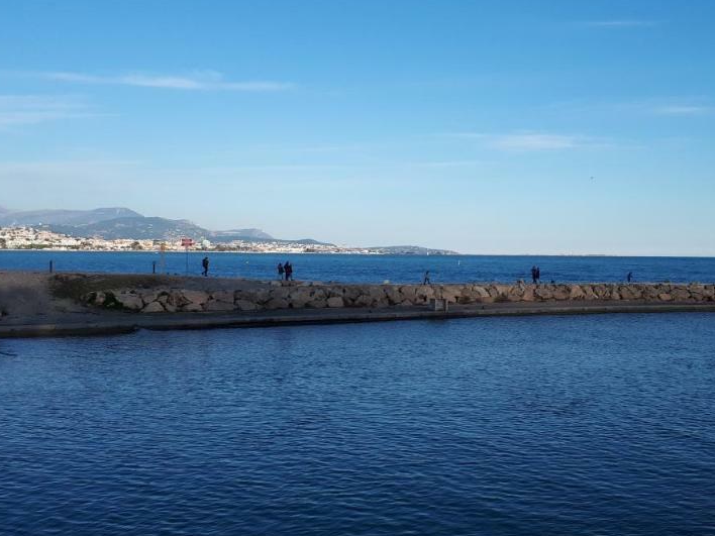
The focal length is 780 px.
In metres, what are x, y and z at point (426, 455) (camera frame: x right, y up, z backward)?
(1.92, -5.17, -21.34)

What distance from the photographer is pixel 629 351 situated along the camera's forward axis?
43.3 meters

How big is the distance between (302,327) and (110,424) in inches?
1163

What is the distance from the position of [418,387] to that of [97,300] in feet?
110

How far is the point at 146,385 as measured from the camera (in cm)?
3274

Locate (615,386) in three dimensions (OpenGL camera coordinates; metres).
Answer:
(10.87, -5.00, -32.08)

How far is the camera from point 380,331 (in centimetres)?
5331

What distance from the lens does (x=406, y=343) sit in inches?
1840

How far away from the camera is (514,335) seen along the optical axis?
171 ft

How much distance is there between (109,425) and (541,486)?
14180mm

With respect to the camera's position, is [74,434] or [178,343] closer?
[74,434]

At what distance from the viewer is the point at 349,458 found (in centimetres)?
2120

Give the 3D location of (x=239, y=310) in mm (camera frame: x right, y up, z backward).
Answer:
(-8626, -3210, -59486)

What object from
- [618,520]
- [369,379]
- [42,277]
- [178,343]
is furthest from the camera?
[42,277]

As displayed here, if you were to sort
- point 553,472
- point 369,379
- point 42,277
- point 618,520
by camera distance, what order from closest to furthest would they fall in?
point 618,520, point 553,472, point 369,379, point 42,277

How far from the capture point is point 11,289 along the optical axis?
59.9 metres

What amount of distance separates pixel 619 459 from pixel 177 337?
33.3 metres

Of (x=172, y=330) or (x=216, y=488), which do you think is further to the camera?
(x=172, y=330)

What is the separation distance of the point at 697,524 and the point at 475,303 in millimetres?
55060

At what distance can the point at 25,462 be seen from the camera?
21.2 m

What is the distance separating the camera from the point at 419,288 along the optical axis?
72.5 m

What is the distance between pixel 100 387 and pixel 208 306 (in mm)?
27269

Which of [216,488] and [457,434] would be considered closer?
[216,488]
